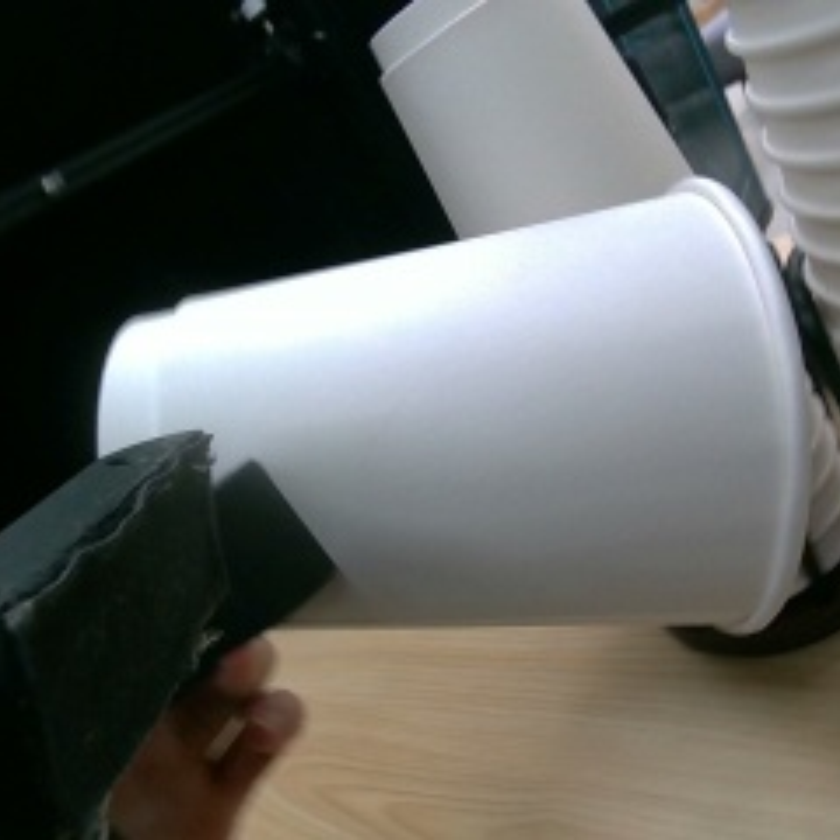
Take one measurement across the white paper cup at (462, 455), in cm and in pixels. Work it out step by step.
Actual size: about 6.8 cm
Opposite edges: (415, 253), (502, 621)
Size in the image = sqrt((502 - 415)^2 + (621 - 253)^2) = 378 px
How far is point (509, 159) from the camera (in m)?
0.22
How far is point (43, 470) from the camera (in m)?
1.03
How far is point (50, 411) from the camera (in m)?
1.04
